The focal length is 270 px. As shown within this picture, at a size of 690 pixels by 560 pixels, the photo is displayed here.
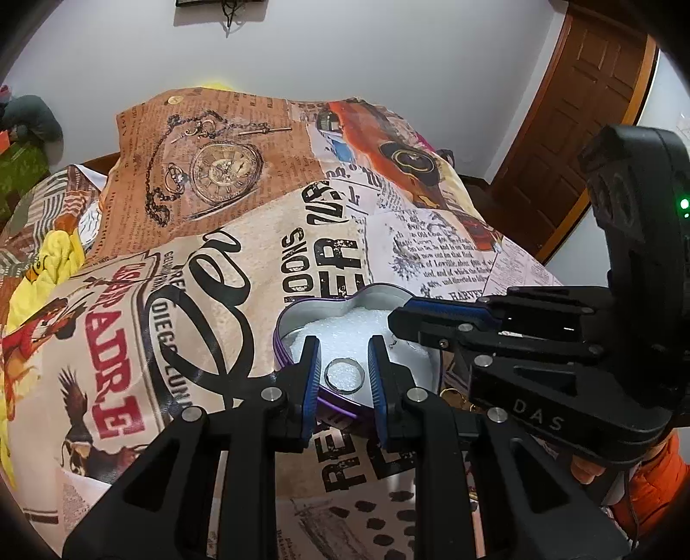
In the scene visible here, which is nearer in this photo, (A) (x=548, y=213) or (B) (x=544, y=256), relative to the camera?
(B) (x=544, y=256)

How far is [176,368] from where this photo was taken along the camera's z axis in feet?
0.477

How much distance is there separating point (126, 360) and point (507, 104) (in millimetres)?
2289

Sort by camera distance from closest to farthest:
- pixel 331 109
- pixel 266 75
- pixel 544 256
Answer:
pixel 331 109 → pixel 266 75 → pixel 544 256

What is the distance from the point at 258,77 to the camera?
0.928 m

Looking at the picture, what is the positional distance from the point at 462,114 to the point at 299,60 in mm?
1113

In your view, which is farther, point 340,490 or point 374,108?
point 374,108

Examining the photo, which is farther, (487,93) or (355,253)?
(487,93)

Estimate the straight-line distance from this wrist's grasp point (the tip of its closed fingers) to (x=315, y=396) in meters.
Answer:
0.046

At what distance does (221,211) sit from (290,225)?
0.183 meters

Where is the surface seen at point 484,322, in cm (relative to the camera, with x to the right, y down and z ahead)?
(6.7, 2.2, 11.5)

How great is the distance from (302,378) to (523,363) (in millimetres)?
80

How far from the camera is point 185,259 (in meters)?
0.261

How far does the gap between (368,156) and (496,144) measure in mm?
1840

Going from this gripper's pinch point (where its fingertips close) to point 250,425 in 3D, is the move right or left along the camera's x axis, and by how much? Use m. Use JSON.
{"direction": "left", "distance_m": 0.027}

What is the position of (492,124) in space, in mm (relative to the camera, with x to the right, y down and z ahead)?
(1096, -1149, 1517)

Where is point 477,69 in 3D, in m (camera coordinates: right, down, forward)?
(0.828, -1.313, 1.125)

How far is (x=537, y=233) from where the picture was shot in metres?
1.579

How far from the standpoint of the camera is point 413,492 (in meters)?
0.105

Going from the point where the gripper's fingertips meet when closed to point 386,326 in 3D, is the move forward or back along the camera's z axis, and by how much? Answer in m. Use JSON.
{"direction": "forward", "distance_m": 0.040}

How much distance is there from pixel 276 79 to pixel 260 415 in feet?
4.483

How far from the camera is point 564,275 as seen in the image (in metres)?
0.924

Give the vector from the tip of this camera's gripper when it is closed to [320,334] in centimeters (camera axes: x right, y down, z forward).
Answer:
(-1.5, 0.0, 2.7)

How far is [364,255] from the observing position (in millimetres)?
236

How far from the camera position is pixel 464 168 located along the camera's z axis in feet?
6.004

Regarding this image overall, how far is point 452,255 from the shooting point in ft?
0.870

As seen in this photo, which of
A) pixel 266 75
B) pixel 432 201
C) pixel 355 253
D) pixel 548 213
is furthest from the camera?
pixel 548 213
